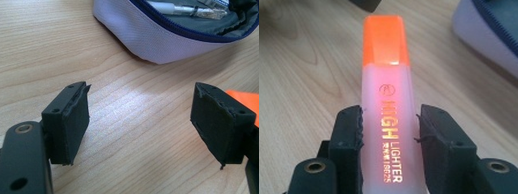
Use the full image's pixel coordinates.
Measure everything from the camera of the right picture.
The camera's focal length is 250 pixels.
<question>camera to the orange cap seen at (385, 42) distance pls
(in m) Digits only.</question>
<answer>0.133</answer>
<question>Need depth of the spot at (431, 172) from the camera. (in m) Digits only.</question>
<answer>0.082</answer>
<question>How far does the camera sit from the spot at (490, 133) in m? Digits only.</question>
<answer>0.151</answer>
